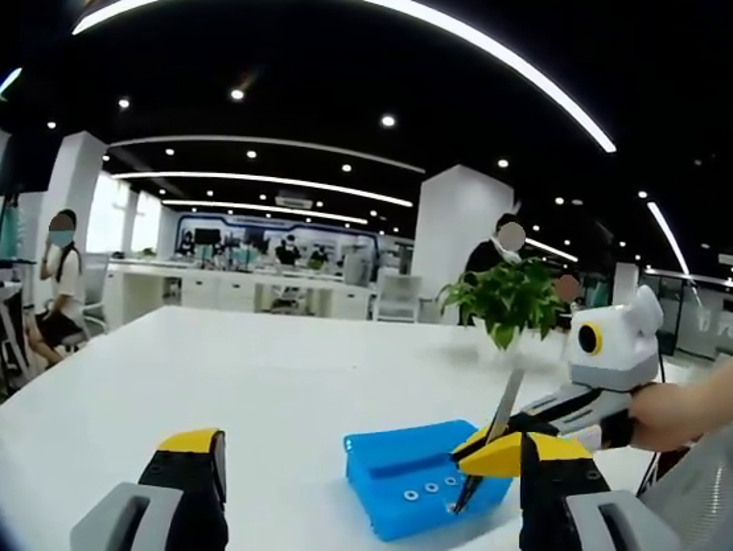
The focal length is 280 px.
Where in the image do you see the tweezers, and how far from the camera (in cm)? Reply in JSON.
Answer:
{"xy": [505, 419], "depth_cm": 15.2}

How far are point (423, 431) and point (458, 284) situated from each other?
618mm

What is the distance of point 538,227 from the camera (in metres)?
4.277

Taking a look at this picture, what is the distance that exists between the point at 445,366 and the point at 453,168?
128.74 inches

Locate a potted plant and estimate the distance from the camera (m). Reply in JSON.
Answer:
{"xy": [513, 300], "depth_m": 0.660}

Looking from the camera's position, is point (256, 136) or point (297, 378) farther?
point (256, 136)

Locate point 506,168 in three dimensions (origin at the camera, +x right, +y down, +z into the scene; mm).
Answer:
(1844, -1473, 3200)

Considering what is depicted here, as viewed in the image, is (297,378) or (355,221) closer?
(297,378)

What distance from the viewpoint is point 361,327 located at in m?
1.092

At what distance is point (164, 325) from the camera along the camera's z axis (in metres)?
0.688

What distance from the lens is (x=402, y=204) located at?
5.373 meters

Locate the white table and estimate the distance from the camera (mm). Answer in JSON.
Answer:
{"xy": [270, 394], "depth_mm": 432}

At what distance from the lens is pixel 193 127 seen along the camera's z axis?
2.759 metres

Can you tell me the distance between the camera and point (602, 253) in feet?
4.916

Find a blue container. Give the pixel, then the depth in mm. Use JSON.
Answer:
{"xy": [399, 464], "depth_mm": 275}

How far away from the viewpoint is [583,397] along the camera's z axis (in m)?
0.156

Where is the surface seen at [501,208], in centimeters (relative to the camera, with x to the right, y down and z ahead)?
(177.5, -92.9, 332.9)

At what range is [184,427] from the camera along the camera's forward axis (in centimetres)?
27.3

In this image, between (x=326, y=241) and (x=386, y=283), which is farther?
(x=326, y=241)

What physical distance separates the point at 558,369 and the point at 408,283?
92.54 inches

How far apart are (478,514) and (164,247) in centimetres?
685.6
